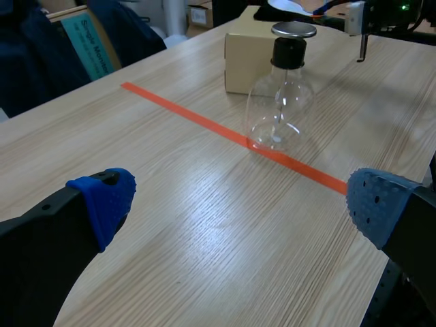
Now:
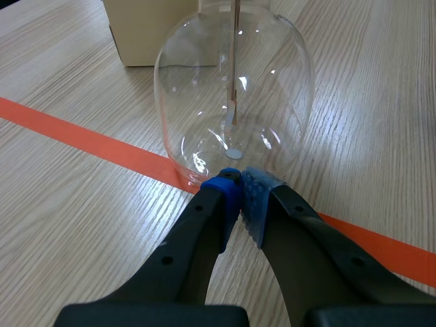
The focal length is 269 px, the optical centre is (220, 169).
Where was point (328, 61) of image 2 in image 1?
[342, 104]
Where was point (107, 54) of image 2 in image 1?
[217, 83]
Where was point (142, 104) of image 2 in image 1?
[234, 111]
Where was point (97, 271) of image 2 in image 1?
[208, 170]
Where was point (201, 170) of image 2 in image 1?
[259, 141]
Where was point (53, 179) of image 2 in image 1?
[190, 135]
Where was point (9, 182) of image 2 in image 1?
[170, 133]
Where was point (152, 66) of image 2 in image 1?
[243, 93]
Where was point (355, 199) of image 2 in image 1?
[331, 165]
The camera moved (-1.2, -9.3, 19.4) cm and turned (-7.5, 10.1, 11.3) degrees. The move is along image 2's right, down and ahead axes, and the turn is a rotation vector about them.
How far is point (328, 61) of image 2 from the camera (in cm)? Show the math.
Match in image 1: (342, 104)
Lens distortion: small
Corrected for the turn = (342, 104) rotated by (7.5, -10.1, -11.3) degrees = (275, 52)
Disparity in x = 275 - 328 = -53 px
Pixels from centre = 275 - 220 = 55 px
Depth = (focal length * move right - pixels from centre * move ahead) / disparity = (269 * (-1.2) - 55 * 19.4) / (-53) = (-322.8 - 1067) / (-53) = -1389.8 / (-53) = 26.2 cm
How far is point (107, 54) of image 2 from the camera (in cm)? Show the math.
Match in image 1: (217, 83)
Lens distortion: small
Corrected for the turn = (217, 83) rotated by (7.5, -10.1, -11.3) degrees = (146, 47)
Disparity in x = 146 - 107 = 39 px
Pixels from centre = 146 - 220 = -74 px
Depth = (focal length * move right - pixels from centre * move ahead) / disparity = (269 * (-1.2) - (-74) * 19.4) / 39 = (-322.8 - (-1435.6)) / 39 = 1112.8 / 39 = 28.5 cm
